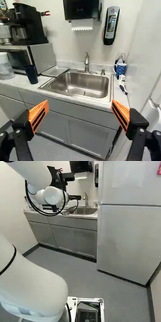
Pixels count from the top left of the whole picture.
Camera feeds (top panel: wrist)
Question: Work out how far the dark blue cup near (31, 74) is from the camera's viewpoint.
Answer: 0.700 meters.

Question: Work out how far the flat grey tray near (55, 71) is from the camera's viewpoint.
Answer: 1.024 meters.

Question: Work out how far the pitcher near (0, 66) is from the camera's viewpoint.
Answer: 0.751 meters.

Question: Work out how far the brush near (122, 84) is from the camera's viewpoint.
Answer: 0.708 meters.

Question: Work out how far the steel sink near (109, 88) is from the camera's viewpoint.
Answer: 0.682 meters.

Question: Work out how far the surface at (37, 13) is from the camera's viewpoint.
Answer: 0.808 meters.

